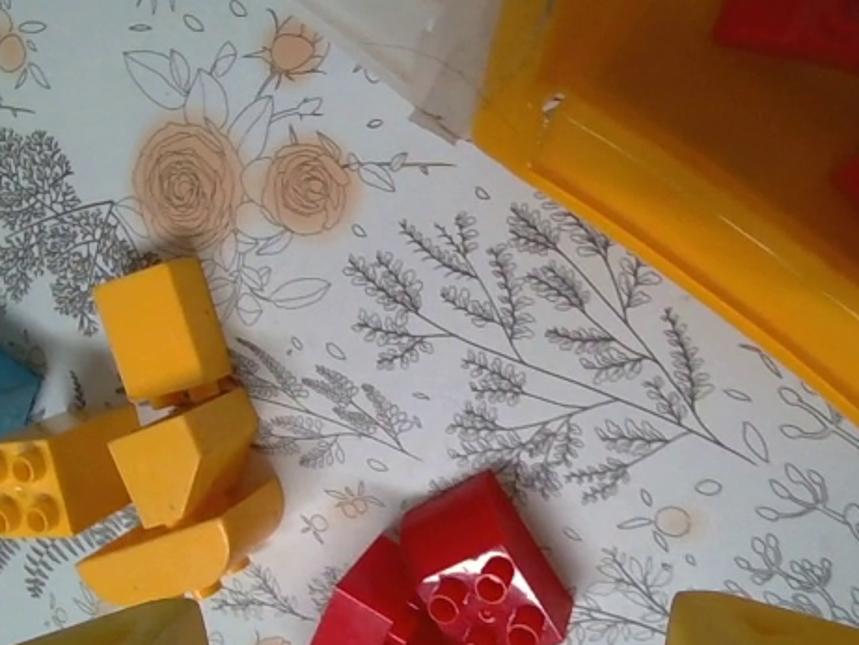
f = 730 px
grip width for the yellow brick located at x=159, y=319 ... 34 millimetres
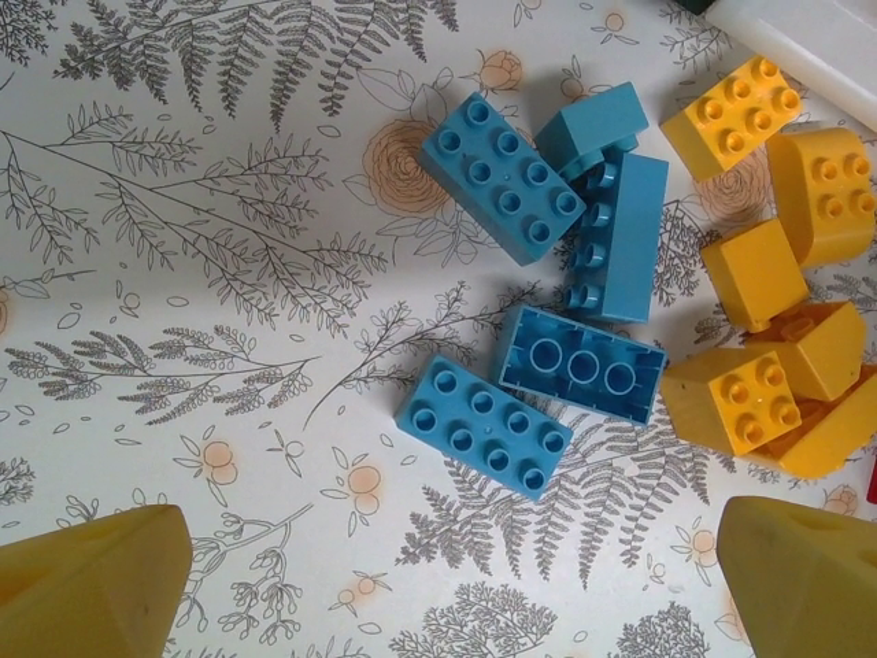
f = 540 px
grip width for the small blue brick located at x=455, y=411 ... 31 millimetres
